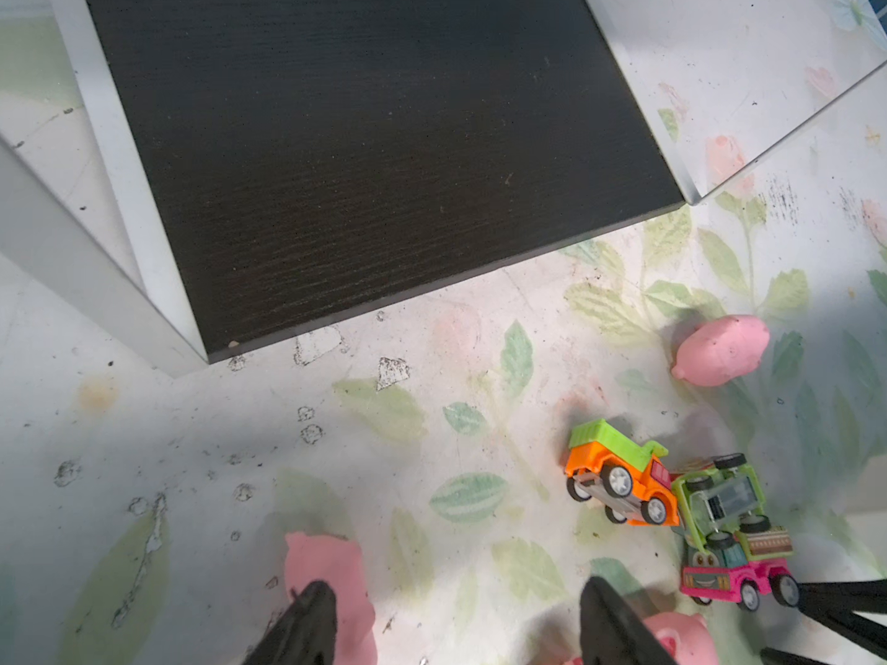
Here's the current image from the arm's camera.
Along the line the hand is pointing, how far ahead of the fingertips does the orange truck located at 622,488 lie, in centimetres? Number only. 7.0
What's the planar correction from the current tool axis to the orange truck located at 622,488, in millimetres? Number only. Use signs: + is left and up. [-70, -40]
